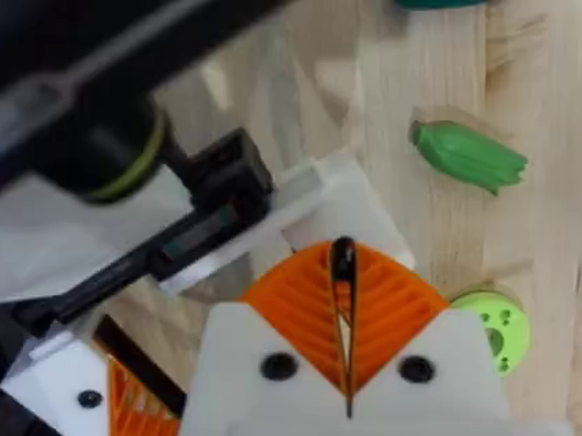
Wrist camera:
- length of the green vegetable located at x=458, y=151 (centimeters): 8.9
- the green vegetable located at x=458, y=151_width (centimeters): 3.4
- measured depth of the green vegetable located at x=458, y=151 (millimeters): 351
